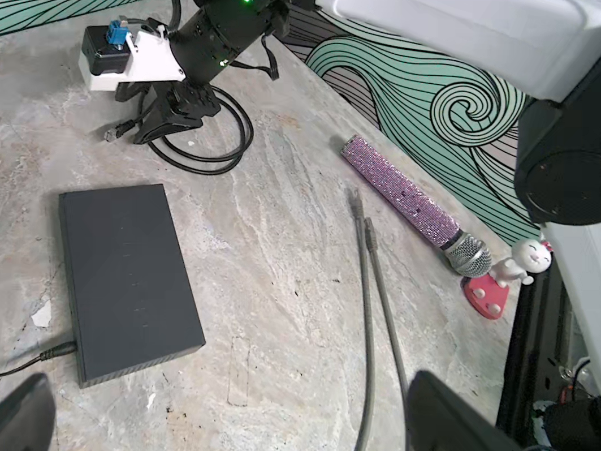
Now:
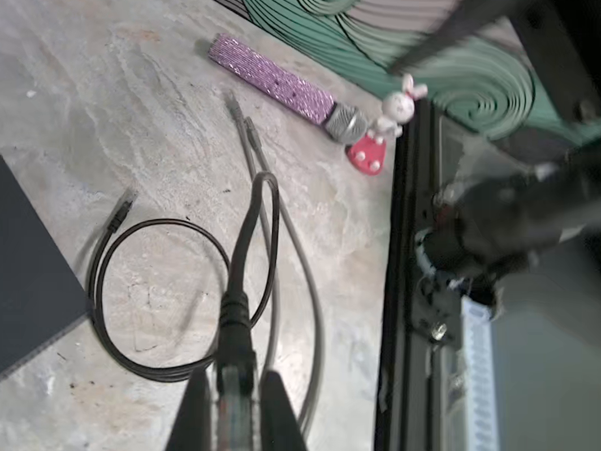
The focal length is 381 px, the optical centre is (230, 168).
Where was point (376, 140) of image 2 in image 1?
[498, 282]
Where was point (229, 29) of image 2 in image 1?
[363, 134]
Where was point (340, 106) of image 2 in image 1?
[465, 235]
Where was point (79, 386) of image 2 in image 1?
[173, 413]
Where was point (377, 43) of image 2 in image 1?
[510, 185]
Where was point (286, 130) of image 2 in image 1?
[402, 242]
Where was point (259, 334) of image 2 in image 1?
[345, 439]
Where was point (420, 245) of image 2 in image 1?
[539, 416]
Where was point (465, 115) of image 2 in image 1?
out of view
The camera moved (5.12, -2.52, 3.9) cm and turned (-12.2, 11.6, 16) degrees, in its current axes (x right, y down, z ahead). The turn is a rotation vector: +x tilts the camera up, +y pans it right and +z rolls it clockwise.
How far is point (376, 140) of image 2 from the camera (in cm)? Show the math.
In image 1: (498, 282)
Lens distortion: small, but non-square pixels can throw off triangulation
Depth by eye ≈ 55.2 cm
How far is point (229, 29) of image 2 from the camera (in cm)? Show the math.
In image 1: (363, 134)
Lens distortion: small, but non-square pixels can throw off triangulation
Depth by eye ≈ 59.2 cm
